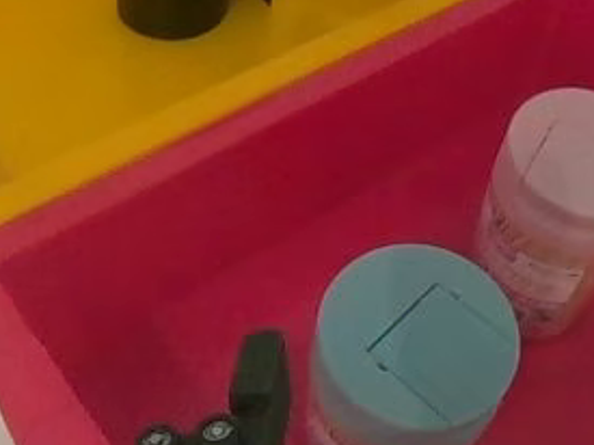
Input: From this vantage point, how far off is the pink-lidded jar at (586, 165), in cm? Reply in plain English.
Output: Somewhere near 23.3 cm.
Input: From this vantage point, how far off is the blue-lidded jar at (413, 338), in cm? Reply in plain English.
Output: Somewhere near 19.9 cm.
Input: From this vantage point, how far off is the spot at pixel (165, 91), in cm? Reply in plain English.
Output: Somewhere near 34.1 cm.
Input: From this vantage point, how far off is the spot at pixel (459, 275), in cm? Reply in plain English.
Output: Somewhere near 20.7 cm.
